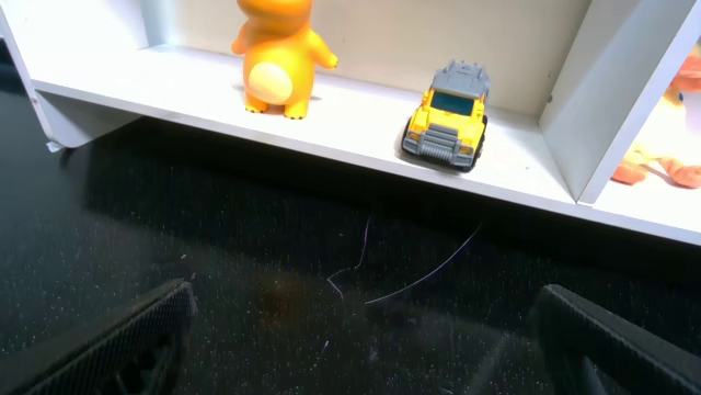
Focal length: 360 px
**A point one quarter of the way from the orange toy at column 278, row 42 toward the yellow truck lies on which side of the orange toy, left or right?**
right

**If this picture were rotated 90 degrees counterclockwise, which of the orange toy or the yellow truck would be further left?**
the orange toy

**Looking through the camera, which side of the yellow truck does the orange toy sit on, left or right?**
left

